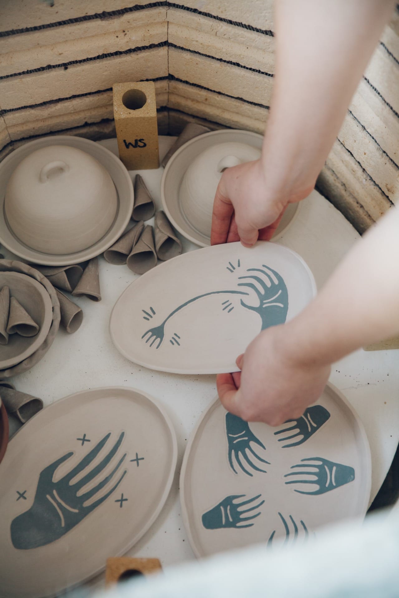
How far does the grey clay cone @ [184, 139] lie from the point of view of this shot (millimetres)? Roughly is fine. 911
